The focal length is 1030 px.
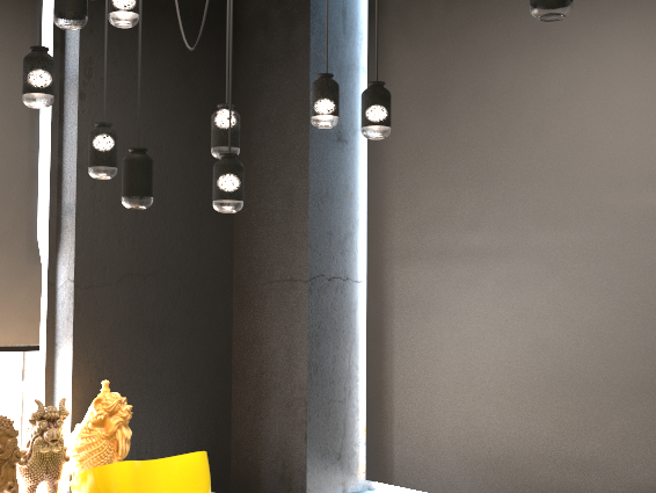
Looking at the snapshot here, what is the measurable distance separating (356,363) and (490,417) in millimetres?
949

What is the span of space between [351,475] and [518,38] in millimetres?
2595

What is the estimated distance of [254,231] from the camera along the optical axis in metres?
6.14

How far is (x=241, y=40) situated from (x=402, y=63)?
1061mm

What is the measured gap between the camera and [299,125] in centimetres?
588

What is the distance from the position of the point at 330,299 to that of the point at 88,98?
70.1 inches

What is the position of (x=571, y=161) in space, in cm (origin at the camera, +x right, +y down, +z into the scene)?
(117, -41, 508)

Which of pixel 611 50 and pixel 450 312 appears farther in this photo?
pixel 450 312

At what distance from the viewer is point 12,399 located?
19.0ft

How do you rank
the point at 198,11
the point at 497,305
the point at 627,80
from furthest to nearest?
1. the point at 198,11
2. the point at 497,305
3. the point at 627,80

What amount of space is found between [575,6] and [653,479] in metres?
2.24

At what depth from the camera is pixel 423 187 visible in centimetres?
575

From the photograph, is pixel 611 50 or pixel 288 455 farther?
pixel 288 455

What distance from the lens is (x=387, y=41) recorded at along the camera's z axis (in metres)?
5.99

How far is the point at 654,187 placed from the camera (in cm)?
477

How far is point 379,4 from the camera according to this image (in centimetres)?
605

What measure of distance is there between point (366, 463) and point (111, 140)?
271cm

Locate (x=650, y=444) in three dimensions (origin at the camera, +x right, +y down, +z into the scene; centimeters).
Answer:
(143, 88, 473)

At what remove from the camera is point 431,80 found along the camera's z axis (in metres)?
5.74

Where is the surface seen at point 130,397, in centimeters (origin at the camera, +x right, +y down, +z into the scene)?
(-112, 85, 574)

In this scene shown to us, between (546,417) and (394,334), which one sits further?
(394,334)

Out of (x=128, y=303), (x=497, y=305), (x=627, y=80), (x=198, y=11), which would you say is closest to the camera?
(x=627, y=80)

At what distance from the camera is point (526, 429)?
5211mm
